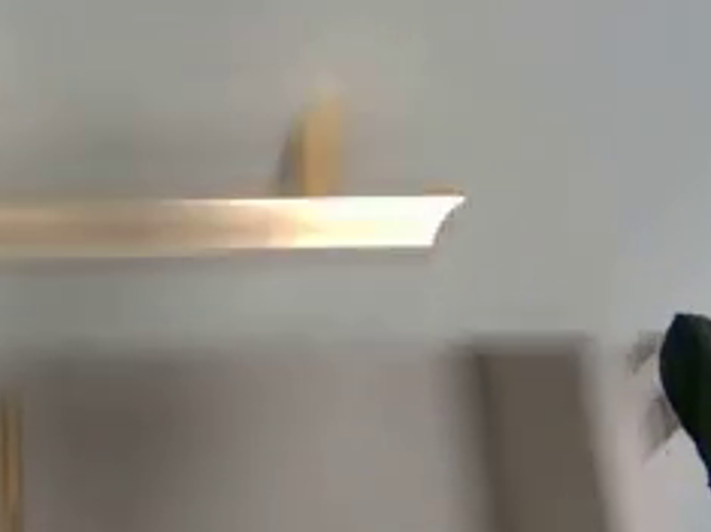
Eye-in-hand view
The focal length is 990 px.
3D distance between the spot at pixel 291,321 and the spot at pixel 140,457: 224 mm.
Euclidean the spot at pixel 648,445–the spot at pixel 515,222: 143 mm.
the spot at pixel 195,482 ↔ the spot at pixel 549,188 distance: 284 mm.
further back: the spot at pixel 140,457 or the spot at pixel 515,222: The spot at pixel 140,457.
